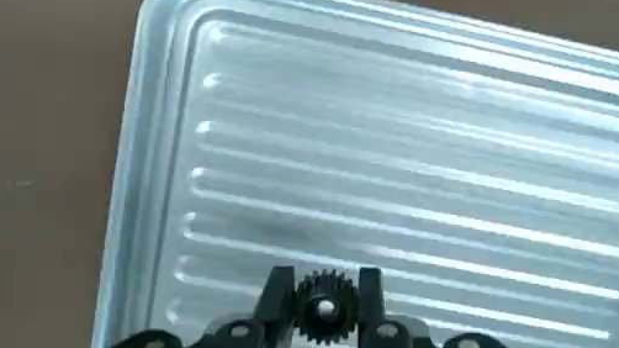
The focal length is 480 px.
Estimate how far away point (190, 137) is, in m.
0.20
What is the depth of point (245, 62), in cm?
19.8
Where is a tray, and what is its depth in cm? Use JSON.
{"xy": [539, 186], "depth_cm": 21.1}
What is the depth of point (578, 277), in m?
0.22
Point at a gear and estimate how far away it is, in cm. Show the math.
Pixel: (328, 298)
Opposite edges: (326, 270), (326, 343)
Span in the image = 343 - 270 = 73 px
Physical span ≈ 2.2 cm
Depth = focal length · physical span / span in the image = 480 · 2.2 / 73 = 14.5 cm
